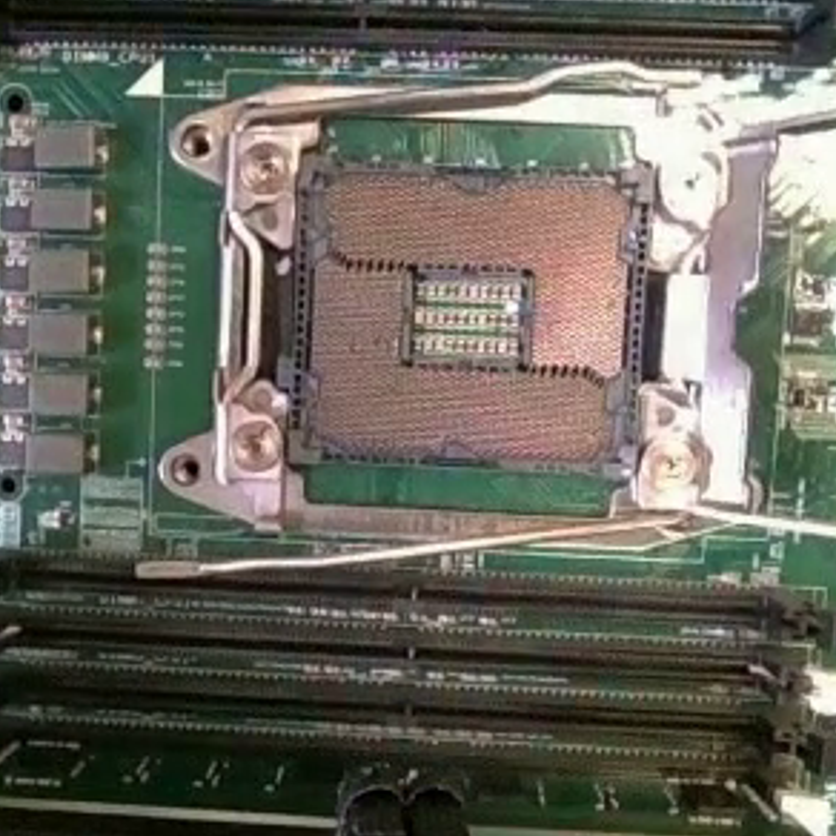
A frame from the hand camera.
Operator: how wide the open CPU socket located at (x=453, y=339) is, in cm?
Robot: ~6.0 centimeters
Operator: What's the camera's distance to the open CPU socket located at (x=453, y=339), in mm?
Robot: ~191 millimeters
